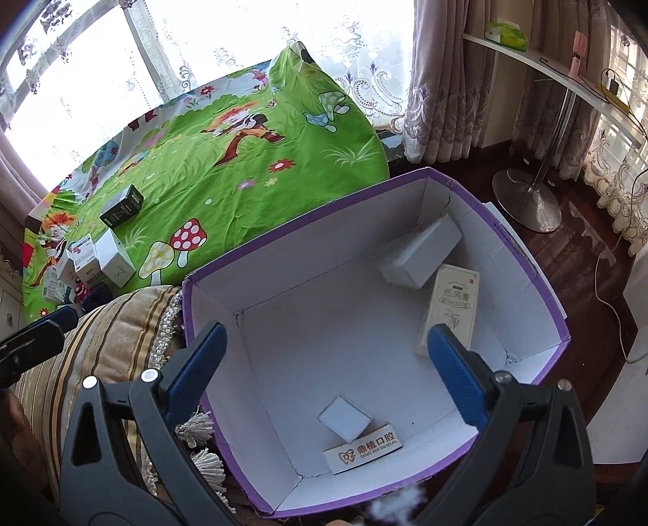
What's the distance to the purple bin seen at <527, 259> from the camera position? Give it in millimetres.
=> 179mm
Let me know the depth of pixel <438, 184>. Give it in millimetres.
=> 258mm
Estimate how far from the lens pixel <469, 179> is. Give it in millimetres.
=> 1057mm
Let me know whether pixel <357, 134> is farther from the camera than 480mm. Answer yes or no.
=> No
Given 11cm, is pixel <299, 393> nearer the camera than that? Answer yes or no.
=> No
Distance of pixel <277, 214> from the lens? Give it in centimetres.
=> 26.2cm
